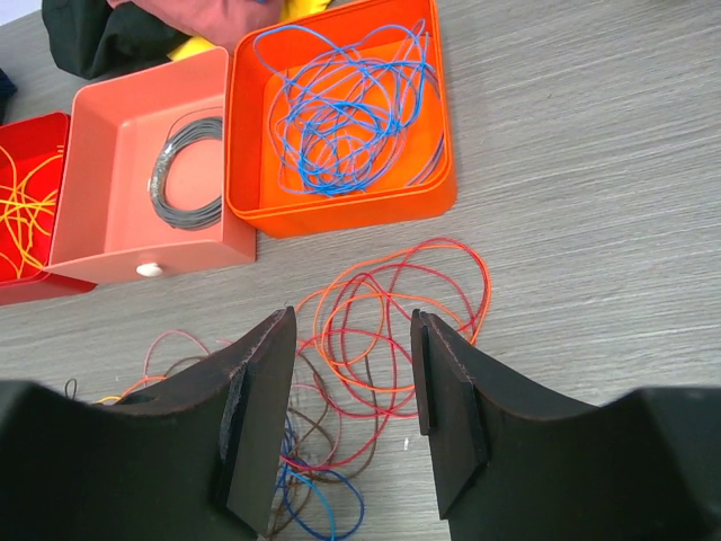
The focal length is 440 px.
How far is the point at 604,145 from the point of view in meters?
0.342

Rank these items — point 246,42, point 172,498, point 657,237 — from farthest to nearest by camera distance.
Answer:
point 246,42 → point 657,237 → point 172,498

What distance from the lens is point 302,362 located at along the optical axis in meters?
0.369

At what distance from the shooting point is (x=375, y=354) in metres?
0.353

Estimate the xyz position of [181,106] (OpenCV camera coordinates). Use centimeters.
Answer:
(-19.7, -17.8, 47.7)

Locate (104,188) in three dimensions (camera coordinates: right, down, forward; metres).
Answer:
(-0.275, -0.087, 0.466)

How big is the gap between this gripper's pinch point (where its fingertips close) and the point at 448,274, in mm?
215

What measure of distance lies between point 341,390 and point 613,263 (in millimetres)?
226

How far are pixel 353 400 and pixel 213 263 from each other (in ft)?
0.577

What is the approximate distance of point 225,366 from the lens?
92 millimetres

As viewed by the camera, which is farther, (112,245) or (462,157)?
(112,245)

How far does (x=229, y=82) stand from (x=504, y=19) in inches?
10.01

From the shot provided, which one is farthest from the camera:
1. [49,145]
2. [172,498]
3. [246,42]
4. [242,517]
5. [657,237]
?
[49,145]

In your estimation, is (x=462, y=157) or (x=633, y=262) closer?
(x=633, y=262)

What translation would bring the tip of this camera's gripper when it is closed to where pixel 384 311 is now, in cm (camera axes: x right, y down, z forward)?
(2.1, 1.6, 21.1)

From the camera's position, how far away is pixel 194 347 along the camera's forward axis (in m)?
0.403

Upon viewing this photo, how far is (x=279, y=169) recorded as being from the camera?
420mm

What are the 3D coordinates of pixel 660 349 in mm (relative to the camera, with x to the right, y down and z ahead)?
(203, 54, 298)

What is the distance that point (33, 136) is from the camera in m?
0.491

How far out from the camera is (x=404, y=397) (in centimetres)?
33.8

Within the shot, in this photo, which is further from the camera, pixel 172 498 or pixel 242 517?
pixel 242 517

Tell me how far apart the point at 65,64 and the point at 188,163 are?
0.628 feet

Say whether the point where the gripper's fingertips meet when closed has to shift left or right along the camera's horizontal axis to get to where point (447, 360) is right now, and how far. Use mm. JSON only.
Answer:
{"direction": "right", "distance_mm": 22}

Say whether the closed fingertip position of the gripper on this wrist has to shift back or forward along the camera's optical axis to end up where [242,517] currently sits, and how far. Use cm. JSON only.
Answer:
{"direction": "back", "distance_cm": 6.2}

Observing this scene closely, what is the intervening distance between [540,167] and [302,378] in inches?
10.16

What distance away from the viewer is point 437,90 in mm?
392

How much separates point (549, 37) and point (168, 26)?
375 millimetres
